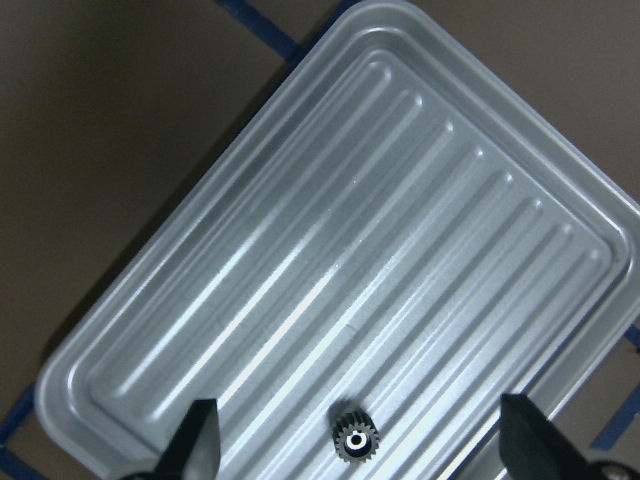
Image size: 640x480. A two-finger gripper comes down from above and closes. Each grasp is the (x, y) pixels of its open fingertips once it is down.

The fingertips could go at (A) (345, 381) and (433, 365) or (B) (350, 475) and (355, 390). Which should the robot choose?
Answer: B

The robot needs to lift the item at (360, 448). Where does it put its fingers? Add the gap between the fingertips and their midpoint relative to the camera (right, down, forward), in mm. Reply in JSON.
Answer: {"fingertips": [[311, 444], [398, 422]], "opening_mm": 44, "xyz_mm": [16, 94, 227]}

